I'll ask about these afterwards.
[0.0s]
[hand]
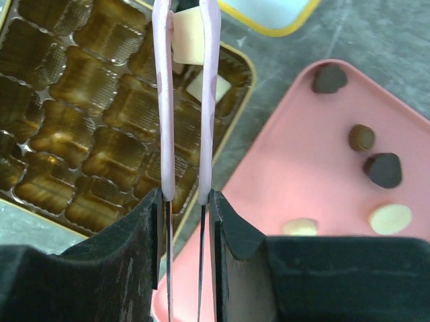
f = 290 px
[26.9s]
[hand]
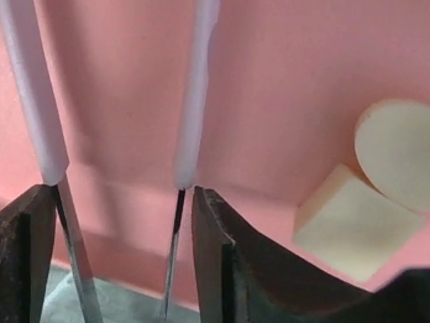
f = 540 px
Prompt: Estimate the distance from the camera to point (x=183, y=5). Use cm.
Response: 14.3 centimeters

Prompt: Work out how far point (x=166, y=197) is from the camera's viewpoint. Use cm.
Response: 17.2 centimeters

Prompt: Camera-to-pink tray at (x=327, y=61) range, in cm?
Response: 15.3 centimeters

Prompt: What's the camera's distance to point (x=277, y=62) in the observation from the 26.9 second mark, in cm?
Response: 15.2 centimeters

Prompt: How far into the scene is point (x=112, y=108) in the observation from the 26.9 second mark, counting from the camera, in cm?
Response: 15.7 centimeters

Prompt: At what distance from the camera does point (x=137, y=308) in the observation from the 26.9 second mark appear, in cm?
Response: 19.7 centimeters

